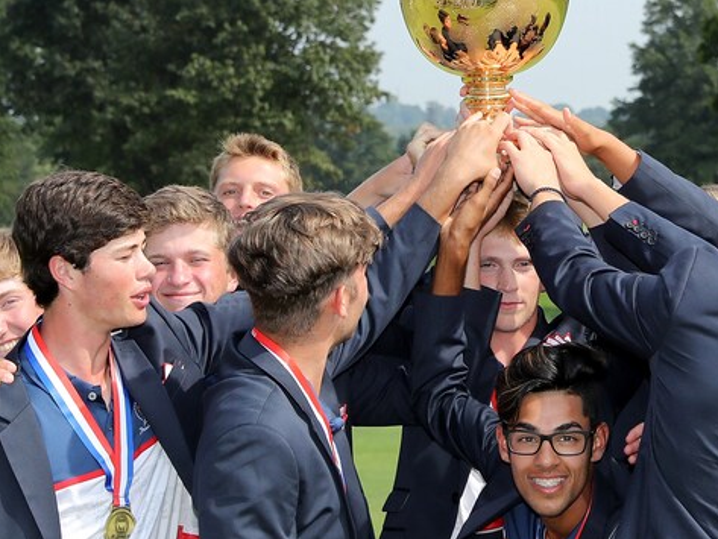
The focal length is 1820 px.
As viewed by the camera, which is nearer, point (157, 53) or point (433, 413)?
point (433, 413)

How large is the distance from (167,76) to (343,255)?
58882 mm

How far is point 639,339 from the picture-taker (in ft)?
12.5

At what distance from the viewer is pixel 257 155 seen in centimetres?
682

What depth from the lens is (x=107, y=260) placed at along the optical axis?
4085 millimetres

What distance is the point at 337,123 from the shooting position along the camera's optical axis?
6385 centimetres

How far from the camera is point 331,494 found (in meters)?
3.90

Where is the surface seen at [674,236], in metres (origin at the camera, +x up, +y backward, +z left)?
(0.08, -4.27, -0.75)

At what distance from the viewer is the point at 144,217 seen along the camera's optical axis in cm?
422

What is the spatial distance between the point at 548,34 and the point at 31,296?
5.22 feet

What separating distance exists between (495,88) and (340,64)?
5860 cm

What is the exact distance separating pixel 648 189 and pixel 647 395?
611mm

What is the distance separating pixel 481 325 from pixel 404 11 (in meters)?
0.88

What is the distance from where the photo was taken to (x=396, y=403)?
482 cm

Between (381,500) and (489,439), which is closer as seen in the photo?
(489,439)

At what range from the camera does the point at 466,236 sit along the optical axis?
182 inches

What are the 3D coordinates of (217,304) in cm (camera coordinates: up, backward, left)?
(-9, -482, 37)

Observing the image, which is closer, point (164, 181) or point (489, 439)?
point (489, 439)

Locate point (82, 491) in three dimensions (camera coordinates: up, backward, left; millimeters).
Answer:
(-490, -4040, 609)

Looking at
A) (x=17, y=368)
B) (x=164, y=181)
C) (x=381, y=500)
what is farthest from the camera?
(x=164, y=181)

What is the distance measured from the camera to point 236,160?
267 inches

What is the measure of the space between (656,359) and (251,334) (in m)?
0.91

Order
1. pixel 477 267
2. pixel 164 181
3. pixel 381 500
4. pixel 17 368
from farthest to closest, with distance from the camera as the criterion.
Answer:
pixel 164 181, pixel 381 500, pixel 477 267, pixel 17 368
